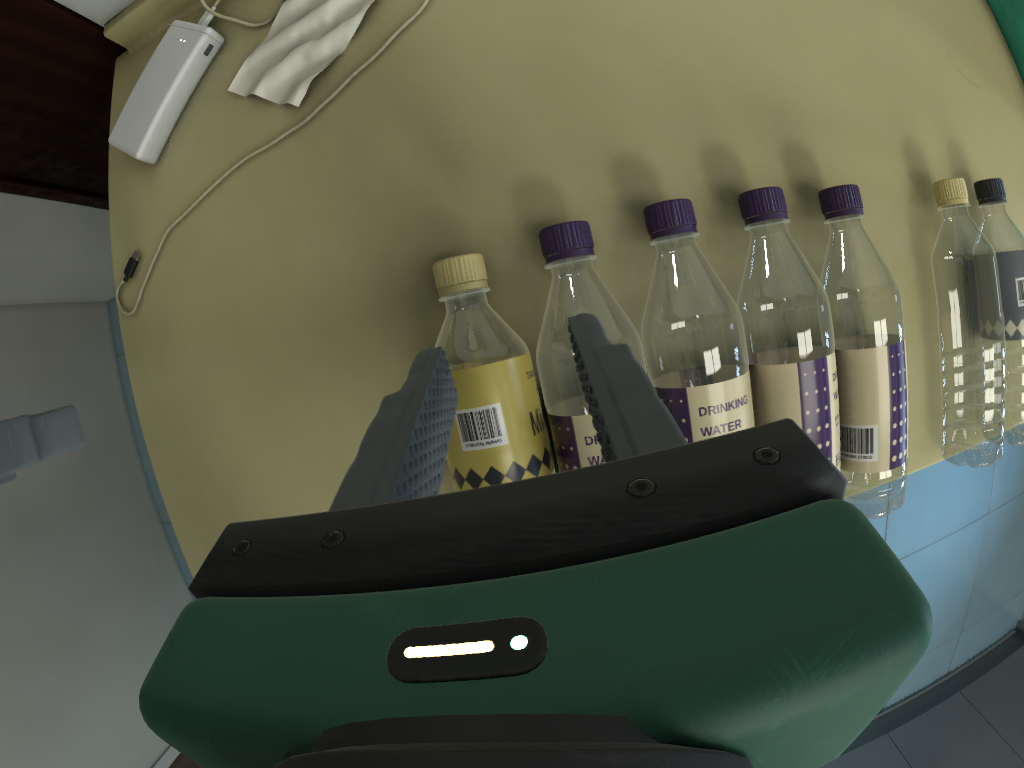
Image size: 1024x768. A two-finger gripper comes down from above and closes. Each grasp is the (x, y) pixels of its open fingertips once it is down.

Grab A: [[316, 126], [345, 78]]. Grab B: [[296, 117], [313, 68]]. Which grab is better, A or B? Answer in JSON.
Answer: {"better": "B", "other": "misses"}

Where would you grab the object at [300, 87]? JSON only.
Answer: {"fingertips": [[294, 81], [313, 110]]}

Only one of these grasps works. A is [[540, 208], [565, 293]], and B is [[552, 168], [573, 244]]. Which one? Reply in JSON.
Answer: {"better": "A", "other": "finger_hits_object"}

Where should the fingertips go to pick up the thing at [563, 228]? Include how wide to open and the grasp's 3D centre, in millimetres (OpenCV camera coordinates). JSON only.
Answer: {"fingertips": [[558, 214], [572, 280]], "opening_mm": 43, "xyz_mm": [33, -85, 284]}

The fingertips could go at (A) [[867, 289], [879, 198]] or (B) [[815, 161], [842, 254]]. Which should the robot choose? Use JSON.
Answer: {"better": "B", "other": "misses"}

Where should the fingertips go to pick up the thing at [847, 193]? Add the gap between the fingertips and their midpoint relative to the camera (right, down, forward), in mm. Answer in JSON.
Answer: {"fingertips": [[819, 176], [832, 239]], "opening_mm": 46, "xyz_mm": [221, -124, 266]}

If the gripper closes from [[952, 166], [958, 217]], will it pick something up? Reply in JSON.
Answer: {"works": false, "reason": "misses"}

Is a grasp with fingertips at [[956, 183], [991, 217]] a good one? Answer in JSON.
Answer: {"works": true}

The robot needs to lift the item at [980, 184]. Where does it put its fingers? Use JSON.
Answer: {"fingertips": [[972, 170], [981, 220]]}

